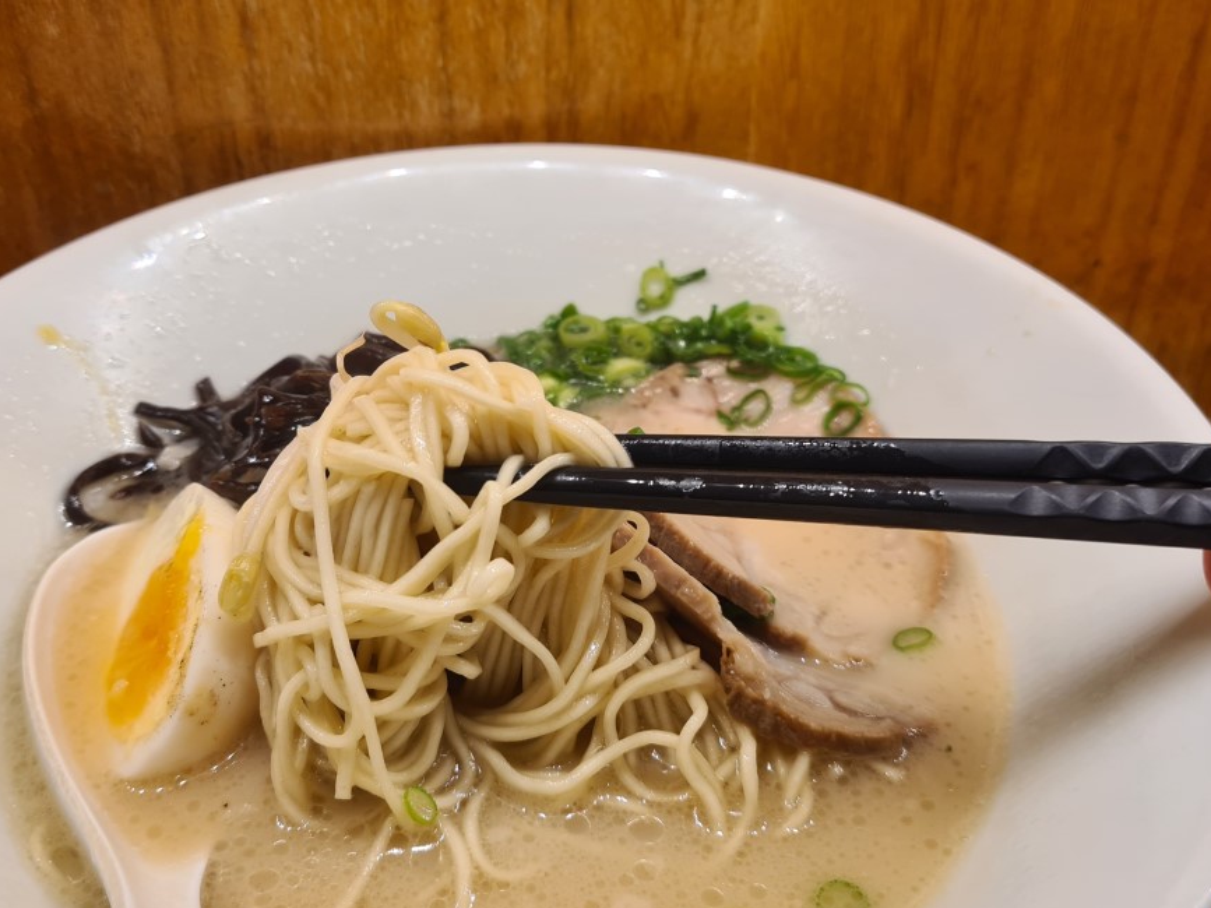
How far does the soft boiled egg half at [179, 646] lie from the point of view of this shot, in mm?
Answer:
219
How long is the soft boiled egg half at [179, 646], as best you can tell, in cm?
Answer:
4.8
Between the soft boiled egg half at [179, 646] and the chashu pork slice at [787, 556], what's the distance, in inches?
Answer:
4.5
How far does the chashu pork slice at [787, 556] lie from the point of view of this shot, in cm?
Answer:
25.8
